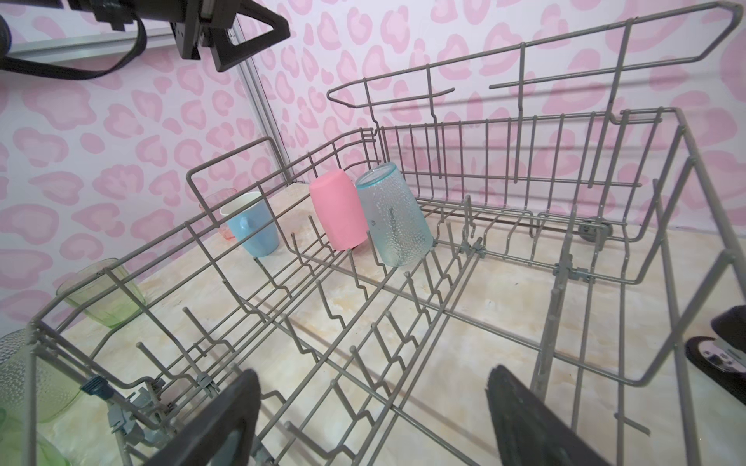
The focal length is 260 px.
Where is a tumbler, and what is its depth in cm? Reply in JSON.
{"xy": [400, 230], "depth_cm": 32.4}
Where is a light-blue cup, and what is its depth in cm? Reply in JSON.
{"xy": [247, 222], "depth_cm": 45.9}
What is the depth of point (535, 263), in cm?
35.0
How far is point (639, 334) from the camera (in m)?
0.264
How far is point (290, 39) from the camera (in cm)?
60.6
